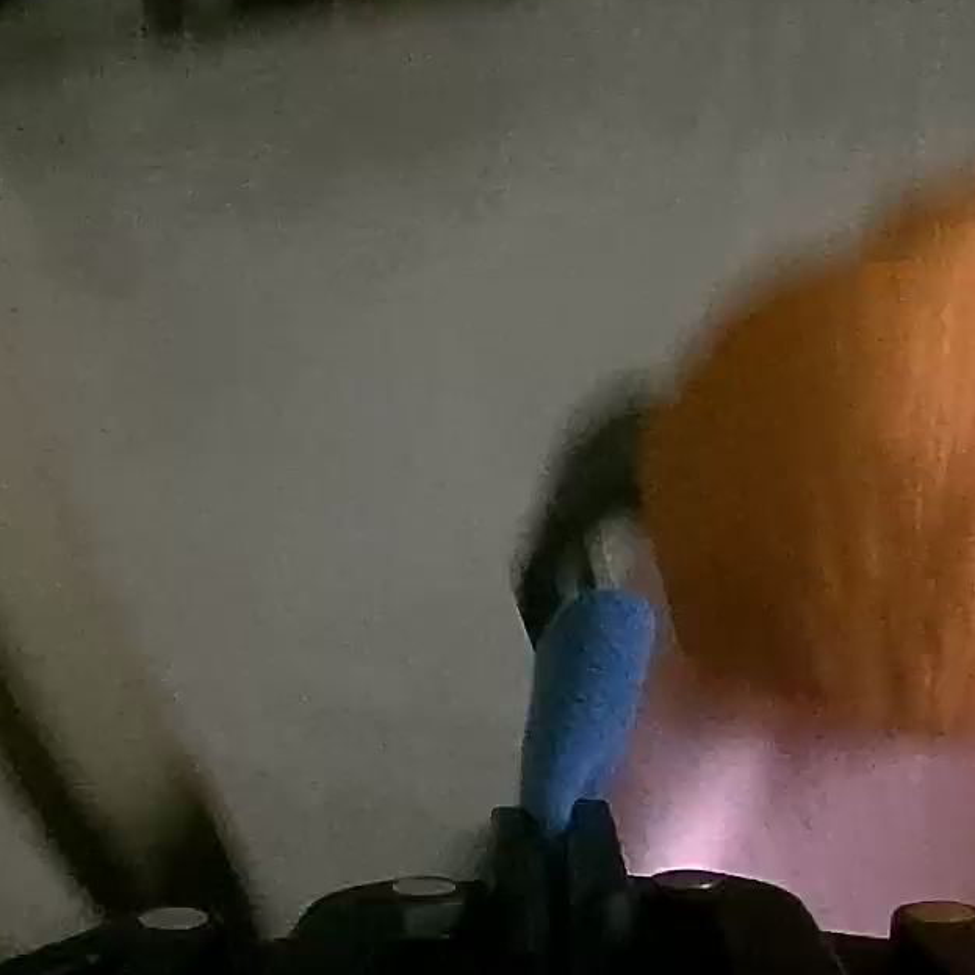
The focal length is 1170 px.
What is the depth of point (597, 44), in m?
1.567
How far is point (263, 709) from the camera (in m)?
0.853
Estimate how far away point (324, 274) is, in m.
1.275
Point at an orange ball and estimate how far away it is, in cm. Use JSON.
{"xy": [892, 465], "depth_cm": 19.3}
